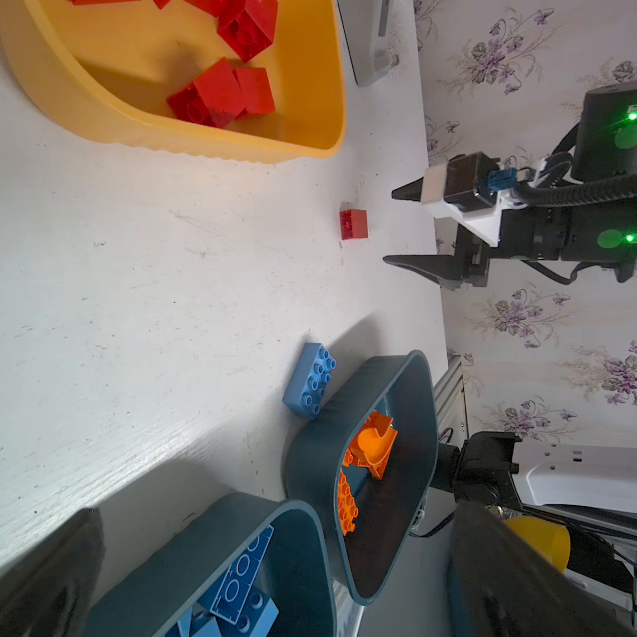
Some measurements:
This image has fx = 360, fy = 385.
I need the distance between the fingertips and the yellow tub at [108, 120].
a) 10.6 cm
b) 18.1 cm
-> b
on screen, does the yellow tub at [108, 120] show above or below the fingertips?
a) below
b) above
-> b
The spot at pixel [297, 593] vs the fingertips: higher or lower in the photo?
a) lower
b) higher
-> a
